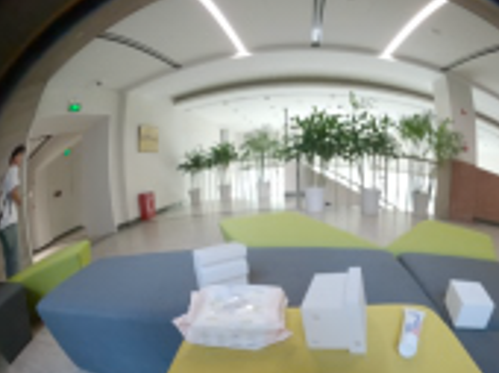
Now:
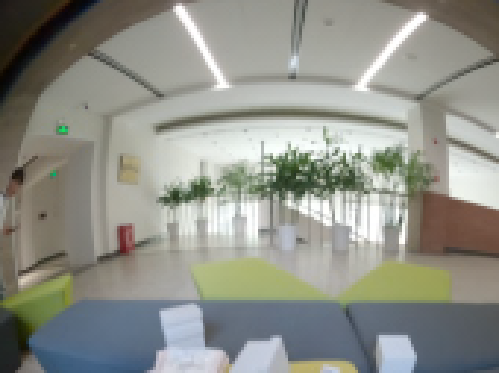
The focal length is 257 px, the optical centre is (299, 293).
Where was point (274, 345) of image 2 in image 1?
[354, 277]
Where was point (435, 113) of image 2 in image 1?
[462, 85]
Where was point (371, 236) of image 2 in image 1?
[400, 202]
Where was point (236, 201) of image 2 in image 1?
[259, 166]
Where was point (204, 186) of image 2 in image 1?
[226, 151]
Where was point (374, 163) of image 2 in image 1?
[403, 128]
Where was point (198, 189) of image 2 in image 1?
[220, 154]
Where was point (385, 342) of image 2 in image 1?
[460, 287]
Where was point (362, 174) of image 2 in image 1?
[391, 139]
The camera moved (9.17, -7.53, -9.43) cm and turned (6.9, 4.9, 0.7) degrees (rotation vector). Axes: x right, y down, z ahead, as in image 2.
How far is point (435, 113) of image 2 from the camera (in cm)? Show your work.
Match in image 1: (462, 85)
Lens distortion: too large to triangulate
Depth by eye ≈ 354.0 cm
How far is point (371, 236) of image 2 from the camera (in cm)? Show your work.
Match in image 1: (400, 202)
Lens distortion: too large to triangulate
Depth by eye ≈ 502.5 cm
